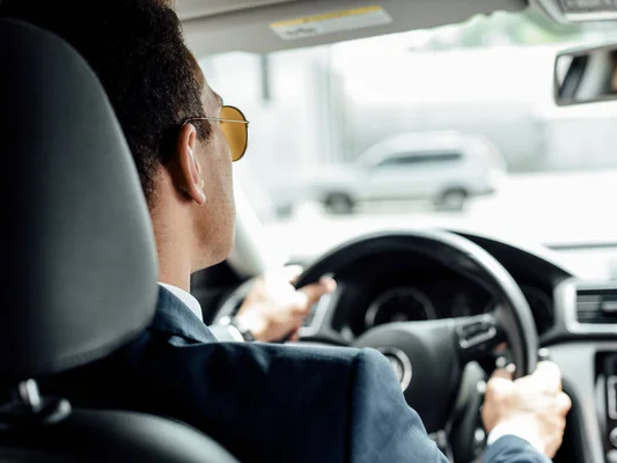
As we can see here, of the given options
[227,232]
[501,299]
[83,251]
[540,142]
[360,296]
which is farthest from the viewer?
[540,142]

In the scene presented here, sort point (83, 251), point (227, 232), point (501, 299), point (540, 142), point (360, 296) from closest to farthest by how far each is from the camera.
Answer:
point (83, 251)
point (227, 232)
point (501, 299)
point (360, 296)
point (540, 142)

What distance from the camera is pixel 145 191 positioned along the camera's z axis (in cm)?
159

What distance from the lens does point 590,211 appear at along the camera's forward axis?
8406mm

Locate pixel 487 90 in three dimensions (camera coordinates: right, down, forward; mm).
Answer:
(4755, -3728, 24827)

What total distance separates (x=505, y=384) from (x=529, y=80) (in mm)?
22681

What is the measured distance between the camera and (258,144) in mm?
23824

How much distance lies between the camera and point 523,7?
2416 millimetres

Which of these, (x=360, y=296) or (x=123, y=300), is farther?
(x=360, y=296)

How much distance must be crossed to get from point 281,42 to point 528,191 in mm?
16106

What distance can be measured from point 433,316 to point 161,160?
183cm

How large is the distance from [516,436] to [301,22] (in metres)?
1.29

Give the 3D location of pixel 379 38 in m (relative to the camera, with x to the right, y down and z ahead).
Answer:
(0.21, -0.57, 2.78)

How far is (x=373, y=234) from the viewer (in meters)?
2.99

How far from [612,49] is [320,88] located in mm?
23277

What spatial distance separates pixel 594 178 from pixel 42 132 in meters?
16.2

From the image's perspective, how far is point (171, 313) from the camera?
1.47 metres

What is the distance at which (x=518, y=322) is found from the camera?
8.65 feet

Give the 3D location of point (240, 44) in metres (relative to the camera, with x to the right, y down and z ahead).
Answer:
(-0.21, -0.57, 2.84)

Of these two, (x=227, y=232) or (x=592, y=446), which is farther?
(x=592, y=446)

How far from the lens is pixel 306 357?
1373 millimetres

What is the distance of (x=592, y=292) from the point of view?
305cm
